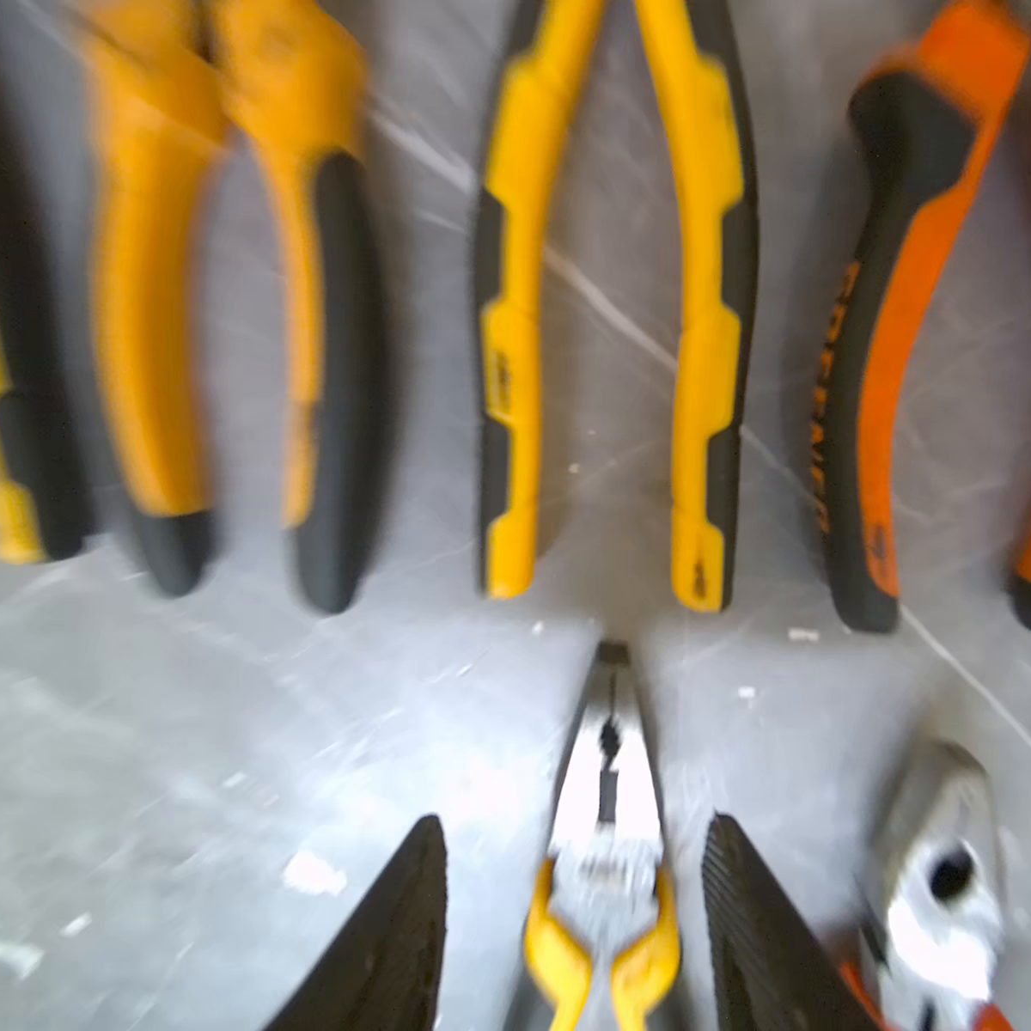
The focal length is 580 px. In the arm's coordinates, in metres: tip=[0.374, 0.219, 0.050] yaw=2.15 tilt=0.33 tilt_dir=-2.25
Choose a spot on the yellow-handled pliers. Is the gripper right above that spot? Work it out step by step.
Yellow-handled pliers: pixel (692, 58)
Where the gripper would land: (581, 746)
Gap right in the image ≈ 0.018 m
Gap up in the image ≈ 0.119 m
Image right, in the arm's axes = (cos(yaw), sin(yaw)) = (cos(2.15), sin(2.15)) = (-0.547, 0.837)
Image up, in the arm's axes = (-sin(yaw), cos(yaw)) = (-0.837, -0.547)
Move = gap right × image right + gap up × image up = 0.018 × (-0.547, 0.837) + 0.119 × (-0.837, -0.547) = (-0.109, -0.050) m
Goal = tip + move = (0.374, 0.219) + (-0.109, -0.050) = (0.265, 0.169) m
Distance to move = √((-0.109)² + (-0.050)²) = 0.120 m
Lined up (within 0.02 m)? 0.120 ≥ 0.02, so no
